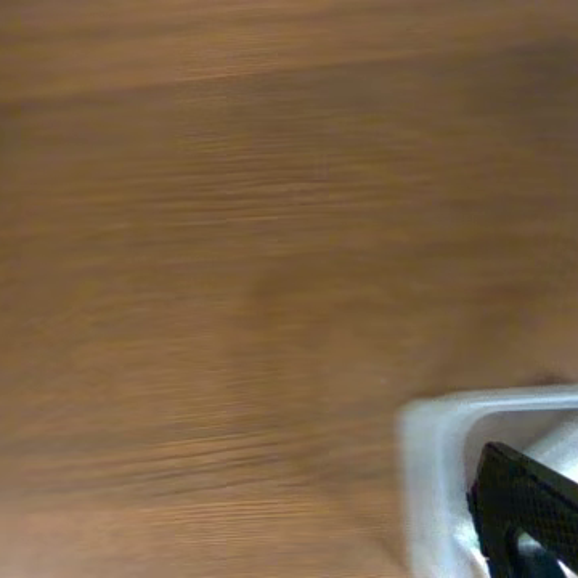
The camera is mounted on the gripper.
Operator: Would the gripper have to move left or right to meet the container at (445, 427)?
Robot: right
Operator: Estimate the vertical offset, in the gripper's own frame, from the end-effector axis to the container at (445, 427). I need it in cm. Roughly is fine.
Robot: down: 15 cm
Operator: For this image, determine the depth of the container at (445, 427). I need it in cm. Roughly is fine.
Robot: approximately 32 cm
